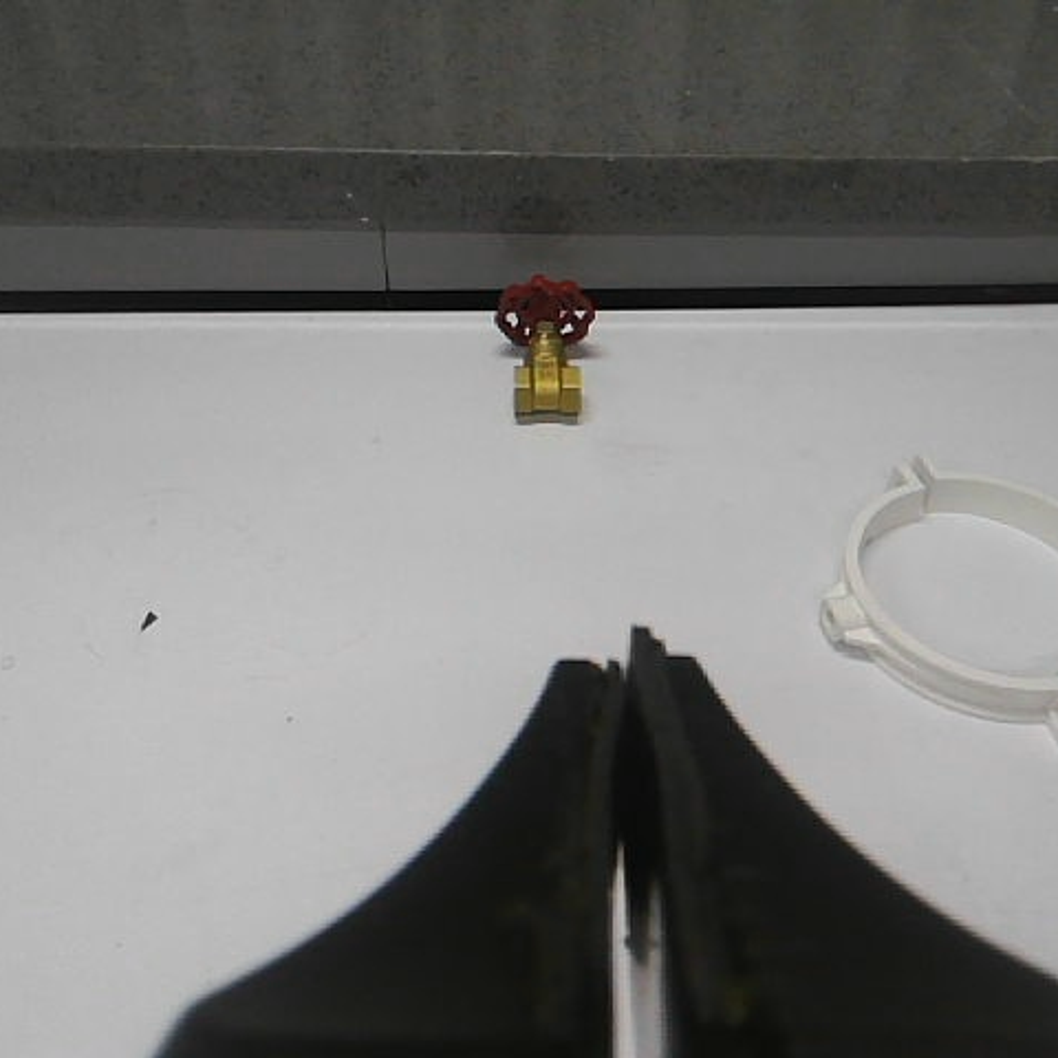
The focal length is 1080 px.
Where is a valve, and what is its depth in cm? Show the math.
Location: (543, 314)
Edges: (545, 278), (545, 417)
Apparent size = 417 - 278 = 139 px
True size ≈ 7.3 cm
Distance = focal length · true size / apparent size = 1080 · 7.3 / 139 = 56.7 cm
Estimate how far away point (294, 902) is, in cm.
35.2
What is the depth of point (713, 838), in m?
0.081
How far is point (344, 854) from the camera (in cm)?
36.5
